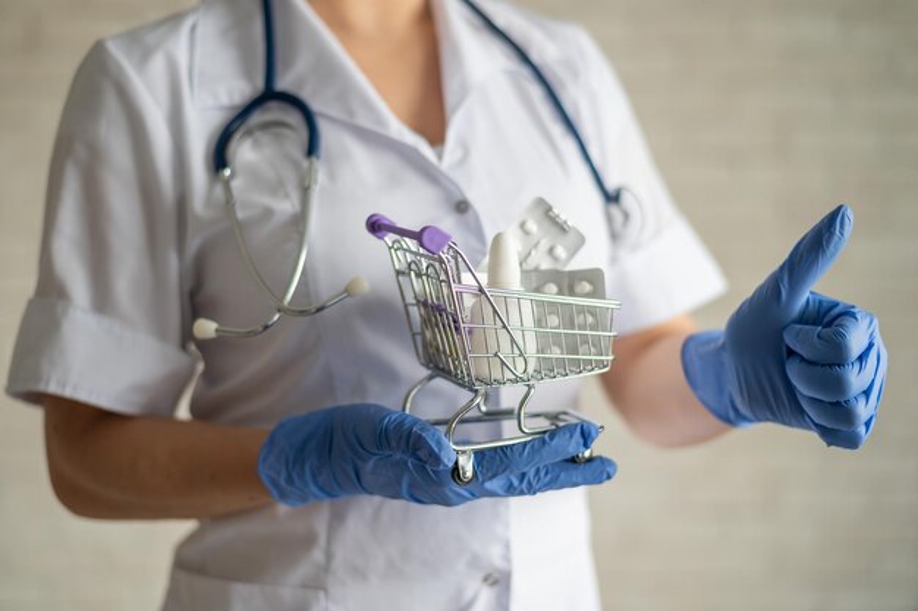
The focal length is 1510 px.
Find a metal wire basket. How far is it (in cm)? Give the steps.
Pixel: (490, 334)
Edges: (367, 229), (590, 452)
Size in the image = √((590 − 367)² + (452 − 229)²) = 315 px
Real size ≈ 14.9 cm
Distance = focal length × real size ÷ size in the image = 1510 × 14.9 ÷ 315 = 71.4 cm
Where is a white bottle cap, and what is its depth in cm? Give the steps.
Pixel: (503, 263)
Edges: (502, 233), (505, 287)
Size in the image = √((505 − 502)² + (287 − 233)²) = 54 px
Real size ≈ 2.6 cm
Distance = focal length × real size ÷ size in the image = 1510 × 2.6 ÷ 54 = 72.7 cm
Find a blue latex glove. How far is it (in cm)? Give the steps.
Pixel: (414, 460)
Edges: (258, 457), (613, 466)
Size in the image = √((613 − 258)² + (466 − 457)²) = 355 px
Real size ≈ 17.6 cm
Distance = focal length × real size ÷ size in the image = 1510 × 17.6 ÷ 355 = 74.9 cm
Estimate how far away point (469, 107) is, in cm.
87.5
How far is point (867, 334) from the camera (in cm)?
72.7
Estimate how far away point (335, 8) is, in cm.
89.3
